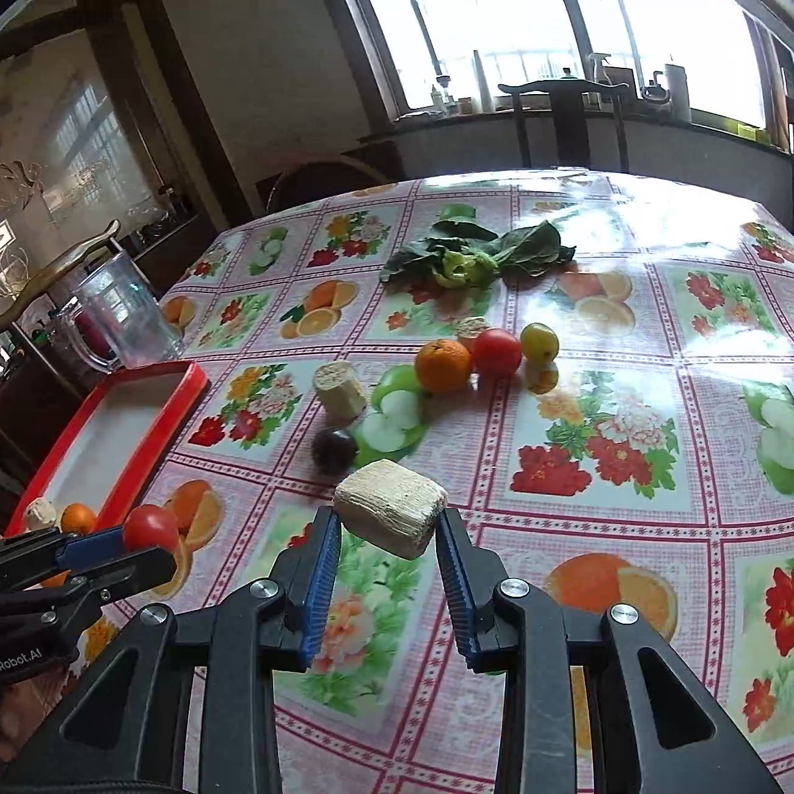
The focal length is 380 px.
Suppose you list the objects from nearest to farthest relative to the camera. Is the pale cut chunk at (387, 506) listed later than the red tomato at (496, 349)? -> No
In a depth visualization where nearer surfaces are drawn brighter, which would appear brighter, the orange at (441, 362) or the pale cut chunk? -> The pale cut chunk
